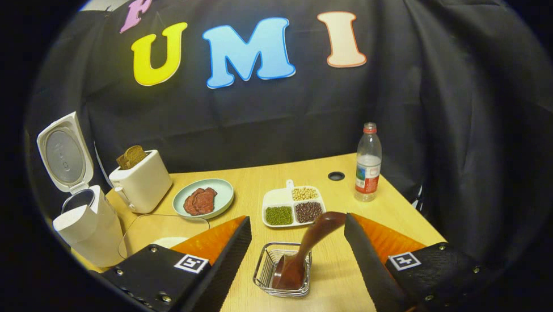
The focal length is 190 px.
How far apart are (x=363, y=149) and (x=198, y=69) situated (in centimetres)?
69.3

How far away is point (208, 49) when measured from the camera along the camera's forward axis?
0.584 m

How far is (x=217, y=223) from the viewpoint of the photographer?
1.439 feet

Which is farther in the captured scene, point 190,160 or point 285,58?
point 190,160

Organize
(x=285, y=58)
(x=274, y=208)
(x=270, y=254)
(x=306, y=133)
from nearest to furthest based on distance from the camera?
(x=270, y=254)
(x=274, y=208)
(x=285, y=58)
(x=306, y=133)

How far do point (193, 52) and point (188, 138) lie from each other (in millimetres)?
424

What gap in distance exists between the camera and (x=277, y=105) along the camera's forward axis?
2.230 feet

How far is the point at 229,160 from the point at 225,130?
15.2 cm

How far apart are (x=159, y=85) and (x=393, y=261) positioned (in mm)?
920

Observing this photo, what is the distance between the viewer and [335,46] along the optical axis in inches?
21.93

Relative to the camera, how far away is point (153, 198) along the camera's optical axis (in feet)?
1.660

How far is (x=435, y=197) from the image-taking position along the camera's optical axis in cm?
52.0

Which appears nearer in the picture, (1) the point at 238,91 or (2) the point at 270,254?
(2) the point at 270,254

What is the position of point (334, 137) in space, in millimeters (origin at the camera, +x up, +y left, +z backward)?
(86, -238, -722)

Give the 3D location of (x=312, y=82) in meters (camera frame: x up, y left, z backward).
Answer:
(0.316, -0.134, -0.631)

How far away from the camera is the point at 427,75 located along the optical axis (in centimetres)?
44.7

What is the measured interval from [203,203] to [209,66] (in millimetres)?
575

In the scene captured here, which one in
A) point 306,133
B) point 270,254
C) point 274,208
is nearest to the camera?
point 270,254

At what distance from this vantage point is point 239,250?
0.362 feet

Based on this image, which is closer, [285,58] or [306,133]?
[285,58]

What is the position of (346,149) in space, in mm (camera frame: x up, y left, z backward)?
(27, -302, -745)

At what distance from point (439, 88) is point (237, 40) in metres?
0.802

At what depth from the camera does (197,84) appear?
64.8 centimetres
